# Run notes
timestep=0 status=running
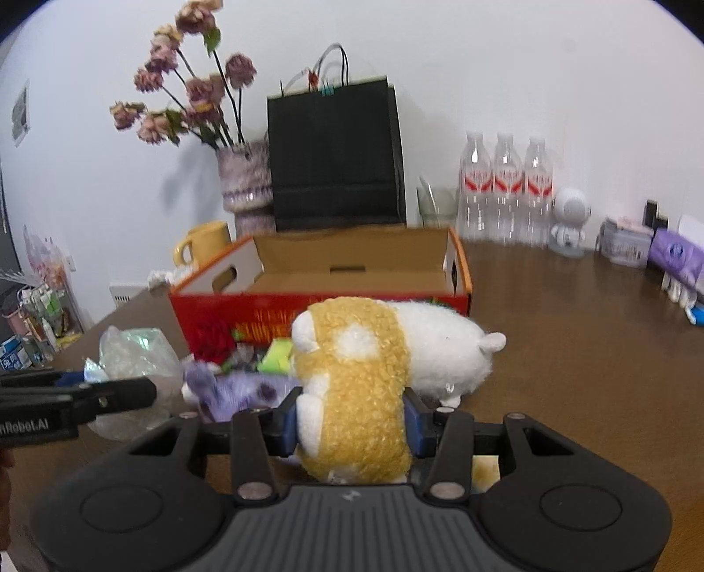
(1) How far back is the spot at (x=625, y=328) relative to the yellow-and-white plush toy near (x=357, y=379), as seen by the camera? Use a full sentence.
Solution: From the camera, the spot at (x=625, y=328) is more distant than the yellow-and-white plush toy near (x=357, y=379) by 194 mm.
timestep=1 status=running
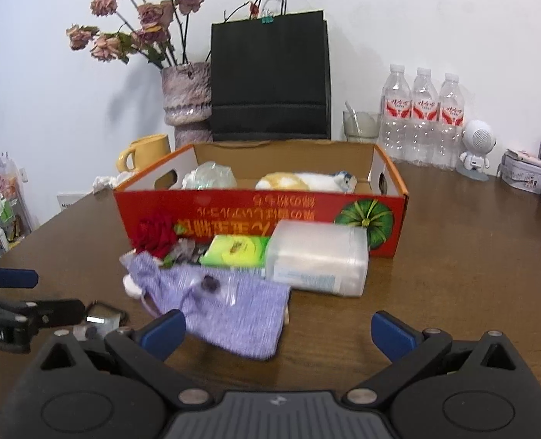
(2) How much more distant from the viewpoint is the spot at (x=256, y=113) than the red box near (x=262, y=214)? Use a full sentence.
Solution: The depth gap between the red box near (x=262, y=214) and the farther spot at (x=256, y=113) is 296 mm.
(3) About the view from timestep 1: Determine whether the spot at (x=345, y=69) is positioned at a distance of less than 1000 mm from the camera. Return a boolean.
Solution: True
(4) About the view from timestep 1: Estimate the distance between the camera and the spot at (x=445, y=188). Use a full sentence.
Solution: By my estimate, the spot at (x=445, y=188) is 462 mm from the camera.
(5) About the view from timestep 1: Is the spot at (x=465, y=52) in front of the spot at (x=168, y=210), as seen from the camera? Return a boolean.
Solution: False
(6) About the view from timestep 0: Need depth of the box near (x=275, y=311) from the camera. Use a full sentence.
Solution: The z-distance from the camera to the box near (x=275, y=311) is 319 mm.
